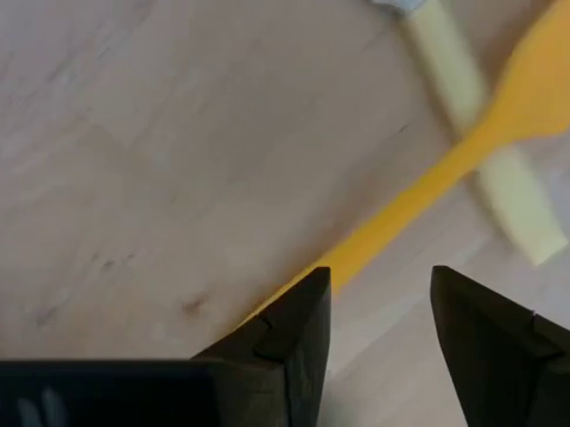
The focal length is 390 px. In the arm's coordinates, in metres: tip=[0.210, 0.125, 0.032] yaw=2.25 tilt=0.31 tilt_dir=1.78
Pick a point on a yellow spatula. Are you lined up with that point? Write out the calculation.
Yellow spatula: at (482, 131)
Going straight down, the gripper lands at: (341, 218)
Offset right in the picture ≈ 0.052 m
Offset up in the picture ≈ 0.030 m
Picture right, in the arm's axes = (cos(yaw), sin(yaw)) = (cos(2.25), sin(2.25)) = (-0.628, 0.778)
Picture up, in the arm's axes = (-sin(yaw), cos(yaw)) = (-0.778, -0.628)
Move = offset right · picture right + offset up · picture up = 0.052 · (-0.628, 0.778) + 0.030 · (-0.778, -0.628) = (-0.056, 0.022) m
Target = tip + move = (0.210, 0.125) + (-0.056, 0.022) = (0.154, 0.147) m
Length of the move = √((-0.056)² + 0.022²) = 0.060 m
Lined up (within 0.02 m)? 0.060 ≥ 0.02, so no
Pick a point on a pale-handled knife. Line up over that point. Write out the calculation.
Pale-handled knife: at (515, 202)
Going straight down, the gripper lands at: (341, 218)
Offset right in the picture ≈ 0.072 m
Offset up in the picture ≈ 0.000 m
Picture right, in the arm's axes = (cos(yaw), sin(yaw)) = (cos(2.25), sin(2.25)) = (-0.628, 0.778)
Picture up, in the arm's axes = (-sin(yaw), cos(yaw)) = (-0.778, -0.628)
Move = offset right · picture right + offset up · picture up = 0.072 · (-0.628, 0.778) + 0.000 · (-0.778, -0.628) = (-0.045, 0.056) m
Target = tip + move = (0.210, 0.125) + (-0.045, 0.056) = (0.165, 0.181) m
Length of the move = √((-0.045)² + 0.056²) = 0.072 m
Lined up before the move (within 0.02 m)? 0.072 ≥ 0.02, so no
